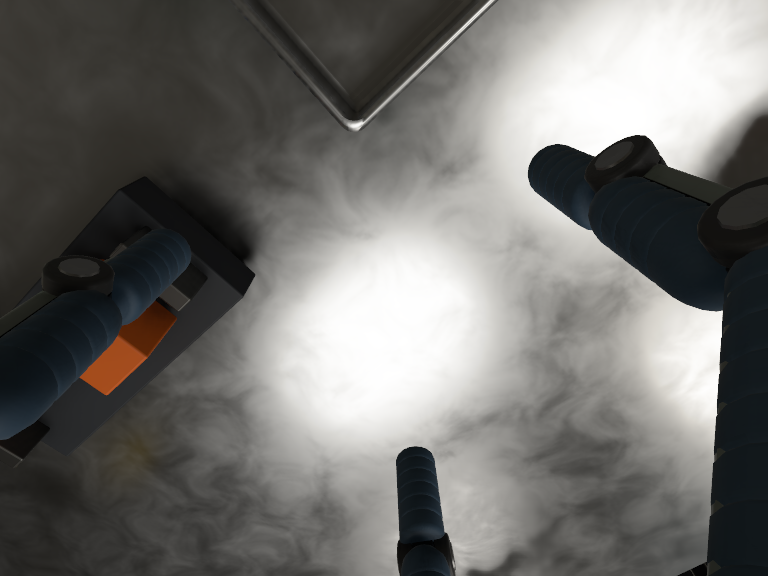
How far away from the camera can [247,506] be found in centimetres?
58.7

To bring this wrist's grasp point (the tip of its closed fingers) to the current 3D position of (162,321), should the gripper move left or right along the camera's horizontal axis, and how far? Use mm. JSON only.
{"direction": "left", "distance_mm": 167}

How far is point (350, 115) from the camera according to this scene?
13.78 inches

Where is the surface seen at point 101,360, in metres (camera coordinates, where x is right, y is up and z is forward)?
(-0.195, -0.050, 0.330)

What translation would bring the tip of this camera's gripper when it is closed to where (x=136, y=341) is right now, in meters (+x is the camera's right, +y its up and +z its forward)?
(-0.170, -0.030, 0.165)

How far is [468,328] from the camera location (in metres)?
0.479

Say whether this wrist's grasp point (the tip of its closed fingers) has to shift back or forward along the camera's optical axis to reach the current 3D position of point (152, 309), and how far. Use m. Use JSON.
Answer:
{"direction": "forward", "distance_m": 0.197}

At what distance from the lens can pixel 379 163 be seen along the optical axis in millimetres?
407

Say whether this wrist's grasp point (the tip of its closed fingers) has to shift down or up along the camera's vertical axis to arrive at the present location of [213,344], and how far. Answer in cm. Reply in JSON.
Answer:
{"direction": "down", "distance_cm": 5.0}

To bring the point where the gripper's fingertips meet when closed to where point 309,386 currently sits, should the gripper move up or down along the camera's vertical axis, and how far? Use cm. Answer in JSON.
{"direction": "down", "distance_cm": 9.8}

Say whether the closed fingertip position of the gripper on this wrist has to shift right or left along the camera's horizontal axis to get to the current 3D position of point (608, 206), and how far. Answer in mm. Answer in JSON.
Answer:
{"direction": "right", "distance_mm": 48}

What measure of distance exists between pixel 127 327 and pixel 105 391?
0.052 m

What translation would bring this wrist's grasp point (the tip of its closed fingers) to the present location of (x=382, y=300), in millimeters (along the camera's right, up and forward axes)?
(1, -5, 297)

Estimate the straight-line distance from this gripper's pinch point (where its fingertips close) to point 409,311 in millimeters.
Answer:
305

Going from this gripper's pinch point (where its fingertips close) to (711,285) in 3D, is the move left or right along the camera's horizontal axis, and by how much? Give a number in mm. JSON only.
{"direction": "right", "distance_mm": 51}

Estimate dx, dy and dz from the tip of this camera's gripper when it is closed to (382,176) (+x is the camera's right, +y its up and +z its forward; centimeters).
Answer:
(0.1, 10.3, 24.5)

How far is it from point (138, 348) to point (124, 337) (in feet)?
0.038

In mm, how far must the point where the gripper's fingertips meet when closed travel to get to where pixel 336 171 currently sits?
268

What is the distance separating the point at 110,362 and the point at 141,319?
0.117ft

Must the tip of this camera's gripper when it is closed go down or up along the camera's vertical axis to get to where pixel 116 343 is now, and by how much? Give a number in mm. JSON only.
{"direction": "down", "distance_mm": 31}
